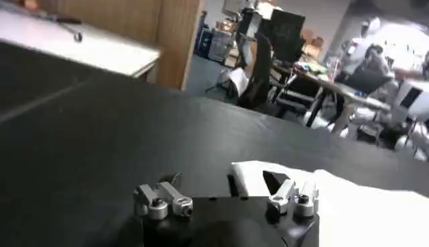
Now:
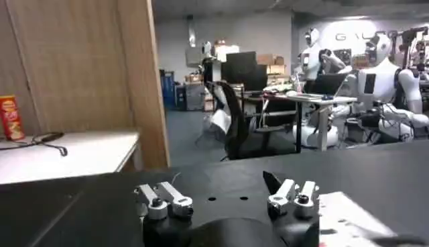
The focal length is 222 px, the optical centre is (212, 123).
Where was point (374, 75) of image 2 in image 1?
[418, 91]
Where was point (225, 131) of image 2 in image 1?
[239, 91]
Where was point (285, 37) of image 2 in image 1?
[334, 20]
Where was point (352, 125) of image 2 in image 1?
[363, 135]
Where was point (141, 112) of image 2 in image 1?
[169, 31]
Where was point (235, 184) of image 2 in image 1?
[263, 136]
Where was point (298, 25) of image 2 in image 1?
[355, 11]
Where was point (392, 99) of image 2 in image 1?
[424, 122]
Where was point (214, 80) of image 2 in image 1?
[248, 34]
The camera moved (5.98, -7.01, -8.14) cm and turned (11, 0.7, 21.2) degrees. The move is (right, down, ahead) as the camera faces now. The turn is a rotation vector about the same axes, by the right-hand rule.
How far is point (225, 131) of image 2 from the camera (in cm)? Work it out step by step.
In image 1: (239, 91)
Lens distortion: small
Without the rotation = (239, 91) rotated by (-11, -0.7, -21.2) degrees = (231, 126)
Disparity in x = 231 − 225 = 6 px, too small to triangulate
Depth by eye ≈ 348.9 cm
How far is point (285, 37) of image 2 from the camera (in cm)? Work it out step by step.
In image 1: (334, 20)
Lens distortion: small
Without the rotation = (334, 20) rotated by (-11, -0.7, -21.2) degrees = (287, 35)
Disparity in x = 287 − 285 = 2 px, too small to triangulate
Depth by eye ≈ 695.5 cm
